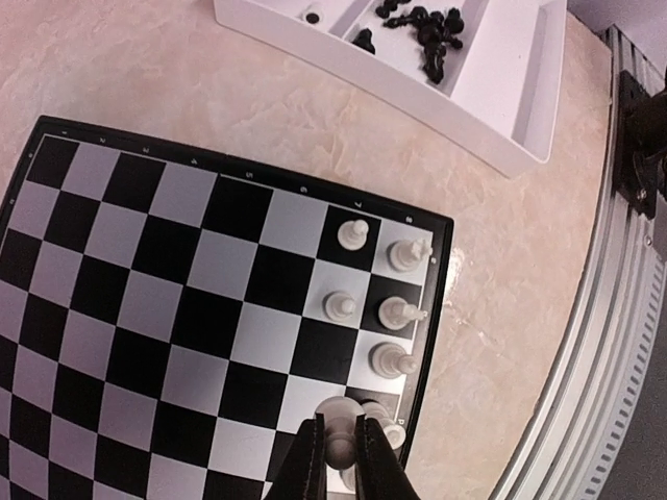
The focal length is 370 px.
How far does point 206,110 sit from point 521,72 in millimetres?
271

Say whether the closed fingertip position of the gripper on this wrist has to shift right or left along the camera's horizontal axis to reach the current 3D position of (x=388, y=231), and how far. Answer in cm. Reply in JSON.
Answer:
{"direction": "right", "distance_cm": 2.9}

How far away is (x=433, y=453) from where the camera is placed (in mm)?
206

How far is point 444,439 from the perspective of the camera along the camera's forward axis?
20.9 cm

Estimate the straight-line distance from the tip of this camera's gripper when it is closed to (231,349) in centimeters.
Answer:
10.1

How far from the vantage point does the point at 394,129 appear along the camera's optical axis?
24.1cm

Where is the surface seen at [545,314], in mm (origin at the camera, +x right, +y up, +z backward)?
(156, -47, -240)

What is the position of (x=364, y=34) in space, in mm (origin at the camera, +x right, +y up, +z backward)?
(22, 161, -242)

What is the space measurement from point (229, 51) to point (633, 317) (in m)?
0.404

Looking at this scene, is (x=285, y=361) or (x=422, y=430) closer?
(x=285, y=361)

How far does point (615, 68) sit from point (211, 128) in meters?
0.479

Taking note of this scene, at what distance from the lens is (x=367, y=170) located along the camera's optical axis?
0.231 metres

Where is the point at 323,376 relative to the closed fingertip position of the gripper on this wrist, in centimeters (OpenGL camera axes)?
(-0.7, -1.5, -9.2)

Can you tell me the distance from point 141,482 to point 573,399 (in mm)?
305

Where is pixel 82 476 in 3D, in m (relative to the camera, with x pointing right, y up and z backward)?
(-0.144, -0.129, -0.148)

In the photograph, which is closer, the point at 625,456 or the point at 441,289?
the point at 441,289

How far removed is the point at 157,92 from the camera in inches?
8.41

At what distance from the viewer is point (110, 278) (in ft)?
0.568

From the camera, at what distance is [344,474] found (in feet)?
0.573

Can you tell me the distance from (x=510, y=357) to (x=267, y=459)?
6.72 inches

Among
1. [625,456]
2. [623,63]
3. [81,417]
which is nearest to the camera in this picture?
[81,417]

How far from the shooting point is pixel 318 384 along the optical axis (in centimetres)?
18.5

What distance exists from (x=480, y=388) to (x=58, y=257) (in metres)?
0.273

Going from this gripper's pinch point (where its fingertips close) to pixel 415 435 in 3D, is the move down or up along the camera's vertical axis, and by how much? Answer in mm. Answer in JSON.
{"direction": "down", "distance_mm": 65}

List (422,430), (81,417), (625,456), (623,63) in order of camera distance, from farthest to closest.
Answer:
1. (623,63)
2. (625,456)
3. (422,430)
4. (81,417)

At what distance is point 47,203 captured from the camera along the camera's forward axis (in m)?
0.171

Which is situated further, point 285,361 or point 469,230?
point 469,230
